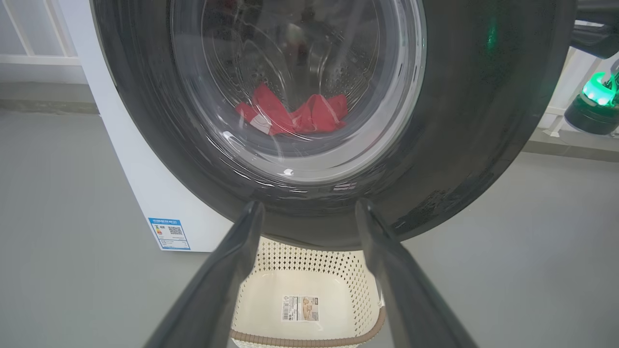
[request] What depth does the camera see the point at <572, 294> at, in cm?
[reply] 63.7 centimeters
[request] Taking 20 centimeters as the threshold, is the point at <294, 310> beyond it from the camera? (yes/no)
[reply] yes
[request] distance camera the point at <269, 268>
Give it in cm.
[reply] 54.0 centimeters
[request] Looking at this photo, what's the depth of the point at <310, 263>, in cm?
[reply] 56.2 centimeters
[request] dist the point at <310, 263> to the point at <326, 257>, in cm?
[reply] 4.3 centimeters
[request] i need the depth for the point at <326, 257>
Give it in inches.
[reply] 21.7 inches
